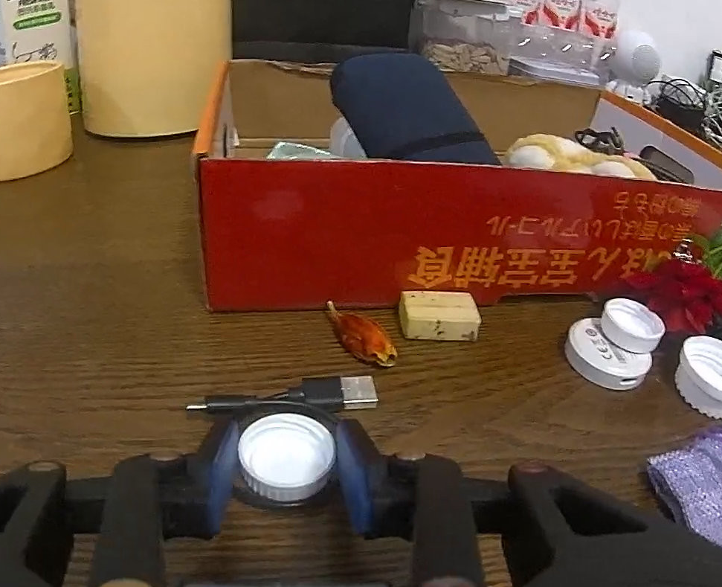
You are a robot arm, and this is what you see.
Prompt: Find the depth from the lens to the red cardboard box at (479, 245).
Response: 23.2 centimeters

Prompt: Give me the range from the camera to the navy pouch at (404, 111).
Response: 26.9 centimeters

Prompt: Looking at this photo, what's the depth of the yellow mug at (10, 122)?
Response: 32.5 centimeters

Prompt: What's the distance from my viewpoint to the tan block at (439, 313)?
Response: 22.7 centimeters

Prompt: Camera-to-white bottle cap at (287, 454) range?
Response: 15.5 centimeters

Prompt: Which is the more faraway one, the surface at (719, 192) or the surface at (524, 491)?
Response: the surface at (719, 192)

